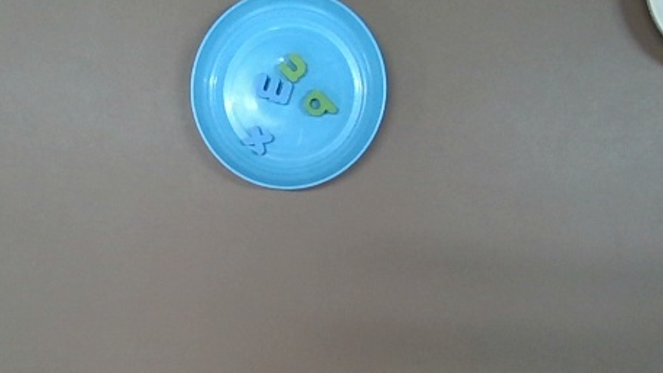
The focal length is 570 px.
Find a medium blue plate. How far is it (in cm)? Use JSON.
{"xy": [348, 45], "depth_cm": 57.7}
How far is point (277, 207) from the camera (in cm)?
62.0
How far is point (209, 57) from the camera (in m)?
0.58
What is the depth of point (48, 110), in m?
0.61
